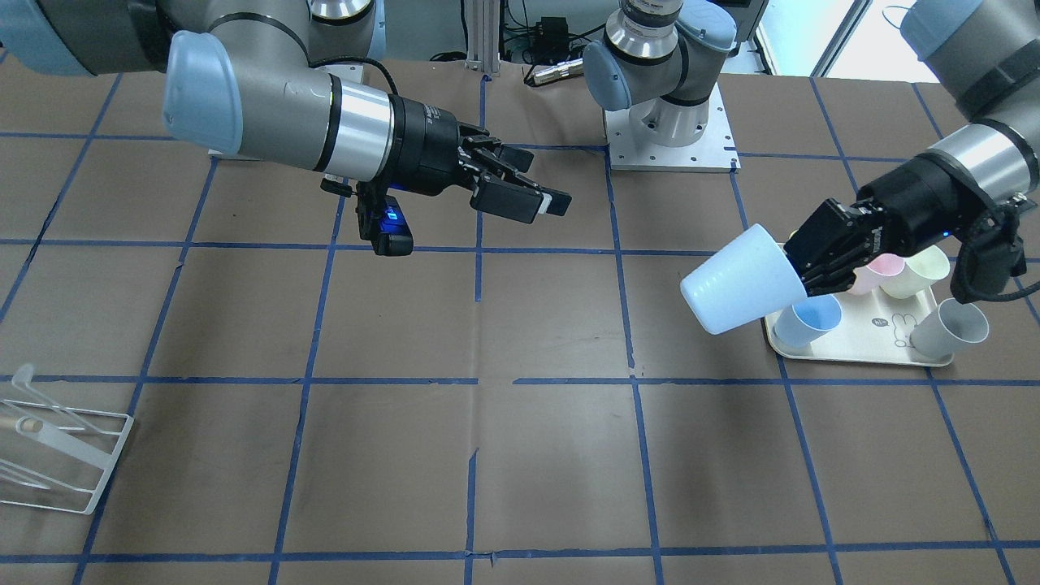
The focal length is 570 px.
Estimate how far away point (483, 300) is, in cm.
91.8
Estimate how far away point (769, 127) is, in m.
1.151
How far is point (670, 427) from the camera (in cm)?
83.0
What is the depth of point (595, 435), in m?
0.822
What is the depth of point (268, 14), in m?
0.421
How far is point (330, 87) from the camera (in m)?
0.422
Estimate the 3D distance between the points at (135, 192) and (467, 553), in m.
0.838
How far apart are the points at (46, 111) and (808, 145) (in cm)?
148.8
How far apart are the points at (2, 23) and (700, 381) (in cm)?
86.0
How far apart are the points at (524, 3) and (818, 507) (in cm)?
216.7
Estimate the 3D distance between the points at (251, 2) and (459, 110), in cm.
73.6
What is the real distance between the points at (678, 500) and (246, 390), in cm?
63.6
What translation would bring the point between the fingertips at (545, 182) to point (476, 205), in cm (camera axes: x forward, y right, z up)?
-9.6, -6.1, -3.8
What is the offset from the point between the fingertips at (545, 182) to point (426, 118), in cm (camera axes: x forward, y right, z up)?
-10.4, -10.2, 3.1
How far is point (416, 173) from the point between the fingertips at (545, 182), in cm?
14.9
